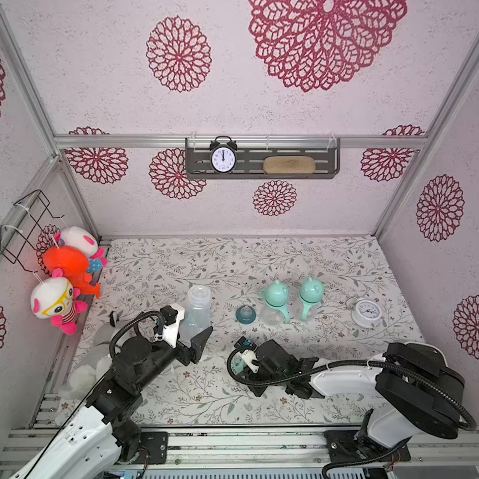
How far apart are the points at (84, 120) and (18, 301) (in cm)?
56.8
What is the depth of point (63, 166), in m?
0.99
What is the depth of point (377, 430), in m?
0.61
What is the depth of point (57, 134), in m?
0.94
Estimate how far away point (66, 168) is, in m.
1.00
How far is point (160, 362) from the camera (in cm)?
63.5
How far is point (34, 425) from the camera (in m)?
0.81
